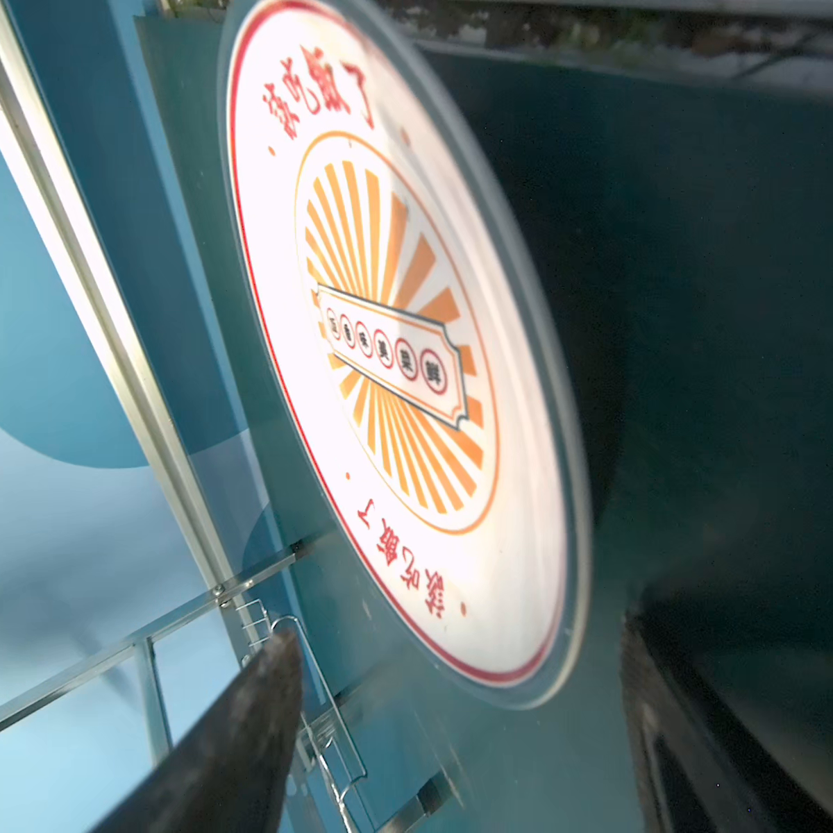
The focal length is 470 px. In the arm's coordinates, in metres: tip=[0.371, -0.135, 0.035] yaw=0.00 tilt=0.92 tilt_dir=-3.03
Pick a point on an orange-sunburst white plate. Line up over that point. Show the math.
Orange-sunburst white plate: pixel (393, 324)
Spot straight below the gripper: (516, 604)
Offset right in the image ≈ -0.061 m
Offset up in the image ≈ 0.040 m
Image right, in the arm's axes = (cos(yaw), sin(yaw)) = (cos(0.00), sin(0.00)) = (1.000, 0.000)
Image up, in the arm's axes = (-sin(yaw), cos(yaw)) = (0.000, 1.000)
Move = offset right × image right + offset up × image up = -0.061 × (1.000, 0.000) + 0.040 × (0.000, 1.000) = (-0.061, 0.040) m
Target = tip + move = (0.371, -0.135) + (-0.061, 0.040) = (0.310, -0.095) m
Distance to move = √((-0.061)² + 0.040²) = 0.073 m
Lined up to begin with (within 0.02 m)? 0.073 ≥ 0.02, so no
